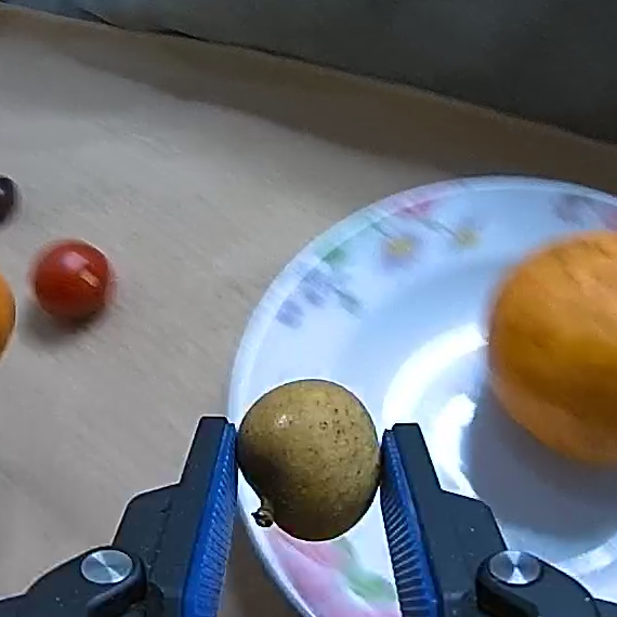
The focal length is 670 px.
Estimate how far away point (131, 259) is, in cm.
26.8
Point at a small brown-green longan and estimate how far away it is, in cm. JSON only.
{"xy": [309, 473], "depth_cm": 10.9}
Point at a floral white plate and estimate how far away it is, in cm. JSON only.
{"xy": [328, 281], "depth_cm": 21.8}
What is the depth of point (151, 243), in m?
0.273
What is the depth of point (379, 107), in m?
0.295
